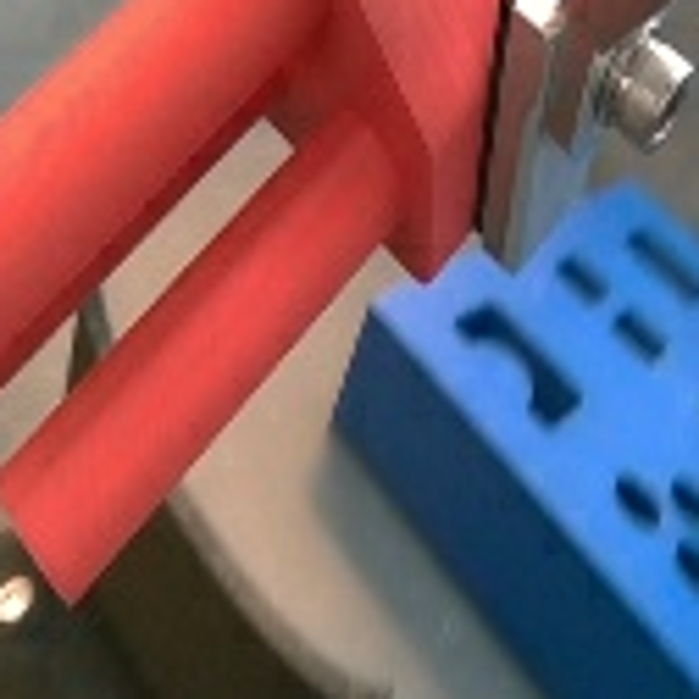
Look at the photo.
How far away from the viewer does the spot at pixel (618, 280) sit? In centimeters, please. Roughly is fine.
roughly 42 cm
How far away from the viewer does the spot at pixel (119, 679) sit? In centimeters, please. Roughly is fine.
roughly 26 cm
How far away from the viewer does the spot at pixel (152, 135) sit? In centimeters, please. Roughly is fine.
roughly 11 cm
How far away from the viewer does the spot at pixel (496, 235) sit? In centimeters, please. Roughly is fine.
roughly 14 cm
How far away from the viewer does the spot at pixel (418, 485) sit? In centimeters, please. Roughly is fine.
roughly 34 cm
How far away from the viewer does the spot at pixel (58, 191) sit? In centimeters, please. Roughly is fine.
roughly 11 cm
